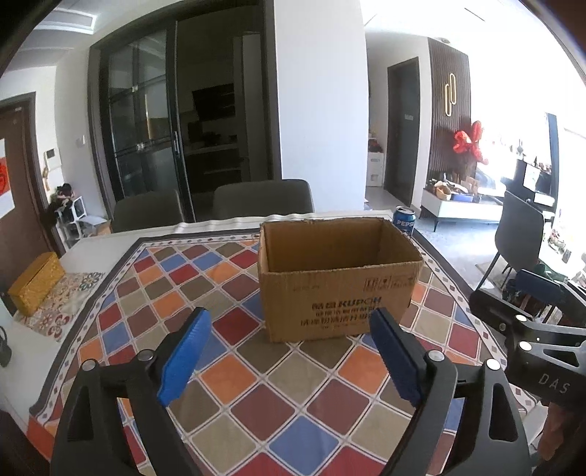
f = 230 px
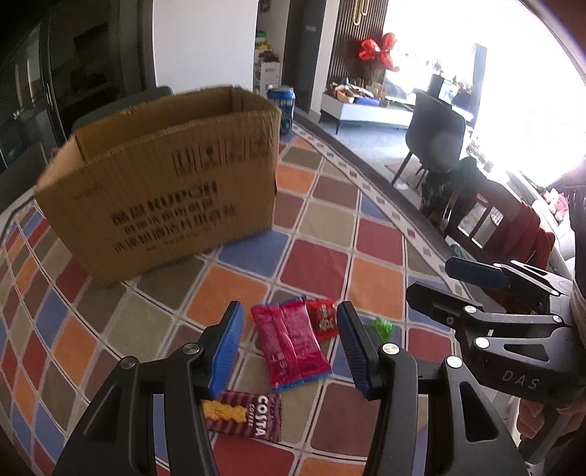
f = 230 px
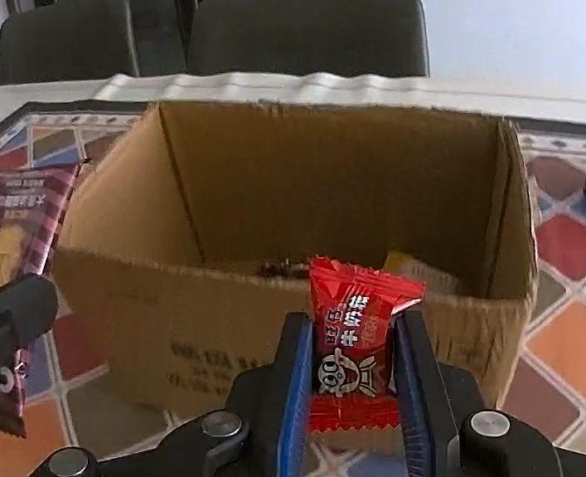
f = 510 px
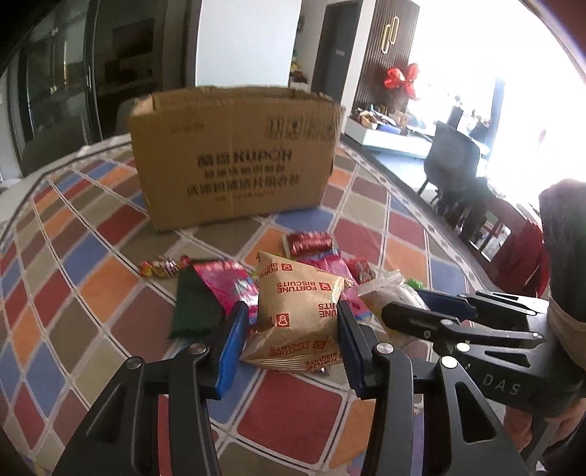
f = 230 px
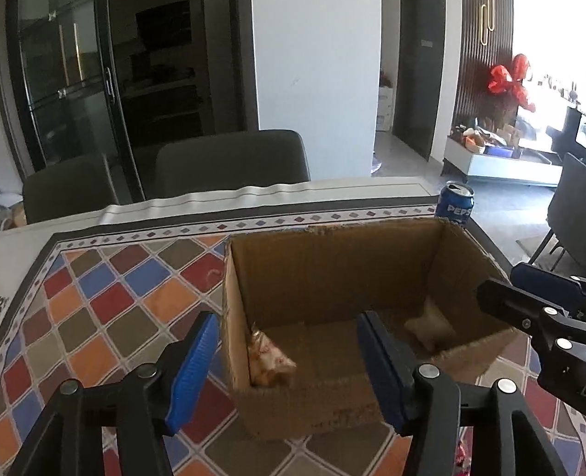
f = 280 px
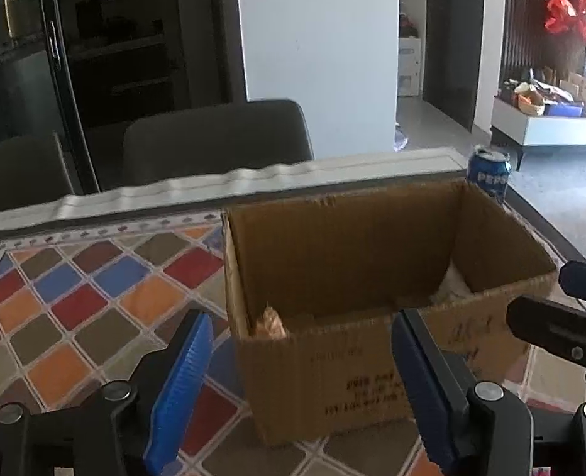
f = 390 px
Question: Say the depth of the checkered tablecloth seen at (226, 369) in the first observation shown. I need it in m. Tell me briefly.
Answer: Roughly 0.30 m.

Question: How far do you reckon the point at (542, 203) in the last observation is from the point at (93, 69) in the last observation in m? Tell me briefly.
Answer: Roughly 3.53 m in a straight line.

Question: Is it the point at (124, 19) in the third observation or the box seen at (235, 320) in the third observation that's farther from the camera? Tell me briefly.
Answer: The point at (124, 19) in the third observation is deeper.

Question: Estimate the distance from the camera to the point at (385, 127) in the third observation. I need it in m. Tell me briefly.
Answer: 0.29 m, roughly.

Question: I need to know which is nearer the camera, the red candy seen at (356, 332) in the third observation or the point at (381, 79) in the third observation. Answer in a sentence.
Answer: It's the red candy seen at (356, 332) in the third observation.

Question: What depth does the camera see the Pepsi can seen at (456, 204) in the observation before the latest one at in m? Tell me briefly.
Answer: I'd say 0.40 m.

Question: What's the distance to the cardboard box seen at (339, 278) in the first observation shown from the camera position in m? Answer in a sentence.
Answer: The camera is 0.28 m from the cardboard box seen at (339, 278) in the first observation shown.

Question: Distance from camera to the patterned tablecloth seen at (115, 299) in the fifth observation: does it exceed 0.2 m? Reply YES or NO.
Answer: YES

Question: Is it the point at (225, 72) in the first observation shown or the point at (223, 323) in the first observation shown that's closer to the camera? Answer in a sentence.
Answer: That would be the point at (223, 323) in the first observation shown.

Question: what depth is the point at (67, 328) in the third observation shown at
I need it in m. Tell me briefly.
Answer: About 0.39 m.

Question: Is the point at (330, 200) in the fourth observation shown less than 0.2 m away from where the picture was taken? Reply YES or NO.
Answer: NO

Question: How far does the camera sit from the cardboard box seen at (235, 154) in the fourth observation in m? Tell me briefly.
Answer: It's about 0.21 m away.

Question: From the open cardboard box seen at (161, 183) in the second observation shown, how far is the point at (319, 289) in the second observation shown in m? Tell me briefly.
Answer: Just about 0.18 m.

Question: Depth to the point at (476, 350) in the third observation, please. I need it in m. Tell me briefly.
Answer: 0.19 m, roughly.

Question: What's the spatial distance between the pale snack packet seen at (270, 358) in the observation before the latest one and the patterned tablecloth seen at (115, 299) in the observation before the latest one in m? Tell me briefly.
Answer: 0.29 m or so.

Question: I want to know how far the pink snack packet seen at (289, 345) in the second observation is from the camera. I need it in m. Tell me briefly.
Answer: It's roughly 0.18 m from the lens.

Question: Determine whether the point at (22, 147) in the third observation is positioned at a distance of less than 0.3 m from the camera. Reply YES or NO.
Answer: NO

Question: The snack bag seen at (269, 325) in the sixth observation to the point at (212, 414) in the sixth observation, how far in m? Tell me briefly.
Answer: approx 0.10 m

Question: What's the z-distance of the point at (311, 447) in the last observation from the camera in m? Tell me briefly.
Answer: I'd say 0.29 m.

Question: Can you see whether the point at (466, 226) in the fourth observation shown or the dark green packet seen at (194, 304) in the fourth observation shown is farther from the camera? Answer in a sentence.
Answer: The point at (466, 226) in the fourth observation shown is further away.

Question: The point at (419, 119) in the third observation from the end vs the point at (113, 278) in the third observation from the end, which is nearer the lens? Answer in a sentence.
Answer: That's the point at (113, 278) in the third observation from the end.

